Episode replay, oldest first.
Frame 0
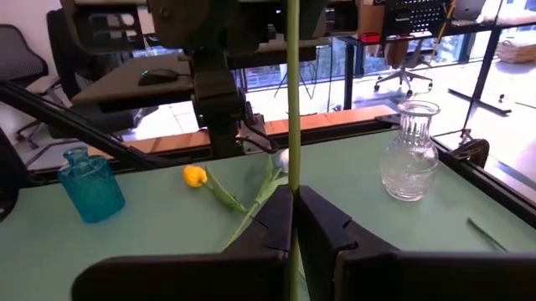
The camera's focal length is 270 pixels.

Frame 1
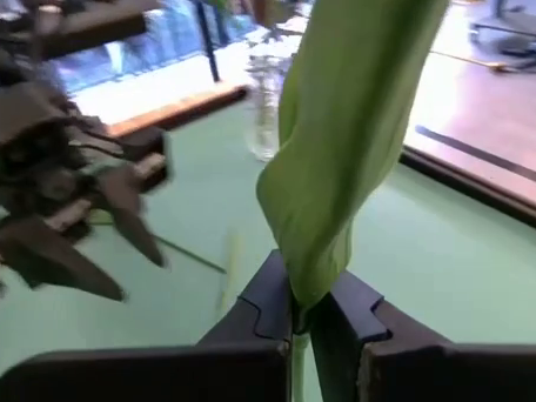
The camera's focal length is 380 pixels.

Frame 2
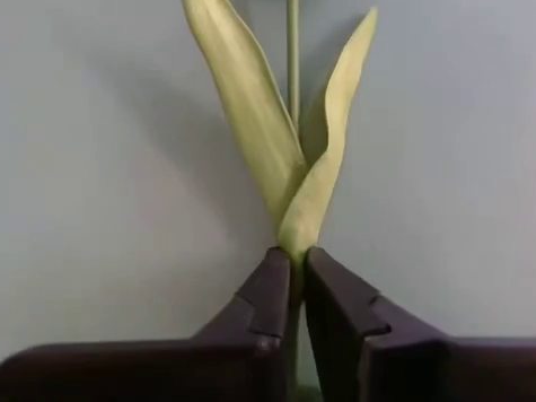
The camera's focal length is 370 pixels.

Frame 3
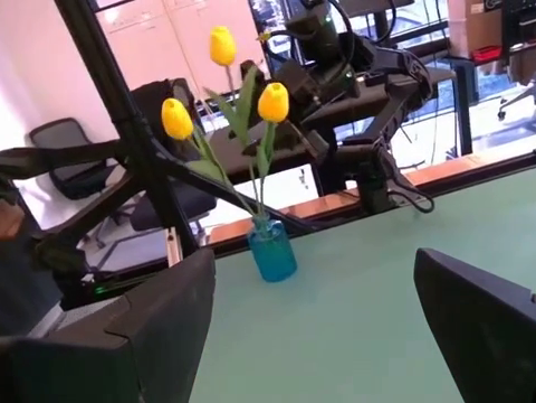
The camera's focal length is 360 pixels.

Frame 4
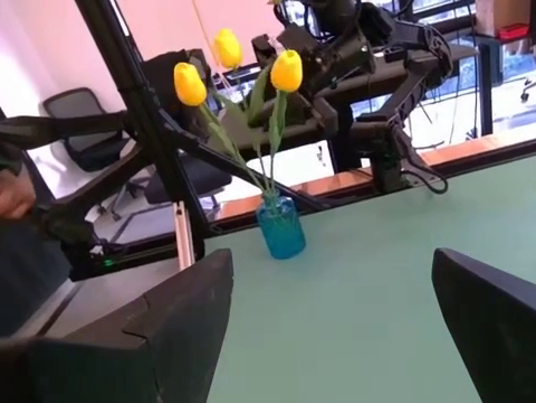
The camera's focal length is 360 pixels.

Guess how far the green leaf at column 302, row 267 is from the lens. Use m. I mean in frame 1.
0.08m.
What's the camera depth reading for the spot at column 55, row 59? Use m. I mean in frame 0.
1.76m.
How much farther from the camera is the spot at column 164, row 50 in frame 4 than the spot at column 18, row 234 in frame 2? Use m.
2.68m.
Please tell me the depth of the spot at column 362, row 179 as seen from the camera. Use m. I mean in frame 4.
0.71m.
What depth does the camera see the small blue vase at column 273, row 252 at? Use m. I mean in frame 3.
0.57m.
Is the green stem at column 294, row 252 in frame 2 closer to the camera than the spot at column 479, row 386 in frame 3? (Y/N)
N.
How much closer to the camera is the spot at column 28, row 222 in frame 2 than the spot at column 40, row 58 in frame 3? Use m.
2.88m.
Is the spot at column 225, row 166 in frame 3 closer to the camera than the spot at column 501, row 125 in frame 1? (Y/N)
Y.
